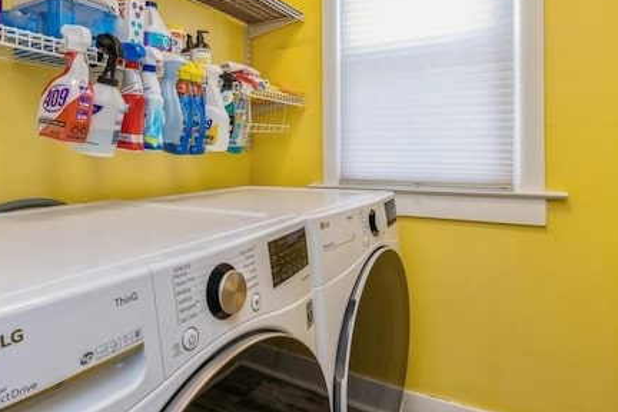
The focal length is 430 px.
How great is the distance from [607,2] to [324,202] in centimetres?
110

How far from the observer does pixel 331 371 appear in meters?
0.93

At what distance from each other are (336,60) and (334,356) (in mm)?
1248

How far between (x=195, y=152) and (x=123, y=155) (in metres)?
0.32

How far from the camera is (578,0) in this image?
54.6 inches

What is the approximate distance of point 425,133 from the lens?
1644 millimetres

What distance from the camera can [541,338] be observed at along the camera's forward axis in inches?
60.6

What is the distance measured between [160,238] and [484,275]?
49.4 inches

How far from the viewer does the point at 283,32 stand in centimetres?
188

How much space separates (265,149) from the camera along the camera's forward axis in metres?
1.99

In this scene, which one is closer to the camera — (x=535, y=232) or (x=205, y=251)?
(x=205, y=251)

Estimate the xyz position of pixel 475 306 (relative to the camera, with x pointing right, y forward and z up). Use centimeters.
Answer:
(59, 162, -36)

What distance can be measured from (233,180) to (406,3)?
103 centimetres

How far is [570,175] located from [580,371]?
0.64m

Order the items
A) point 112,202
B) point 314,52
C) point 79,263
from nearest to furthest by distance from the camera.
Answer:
point 79,263, point 112,202, point 314,52

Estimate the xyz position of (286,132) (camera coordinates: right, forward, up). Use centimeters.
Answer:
(-10, 192, 34)

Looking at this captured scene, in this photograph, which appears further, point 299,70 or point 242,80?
point 299,70

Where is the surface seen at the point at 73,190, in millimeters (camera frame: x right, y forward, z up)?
(-700, 1230, 46)

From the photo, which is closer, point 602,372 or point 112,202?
point 112,202

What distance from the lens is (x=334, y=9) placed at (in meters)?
1.74

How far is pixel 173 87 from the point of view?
1.16 meters

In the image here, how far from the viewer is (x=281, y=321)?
0.76 meters

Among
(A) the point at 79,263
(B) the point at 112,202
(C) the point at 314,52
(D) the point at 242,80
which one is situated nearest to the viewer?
(A) the point at 79,263
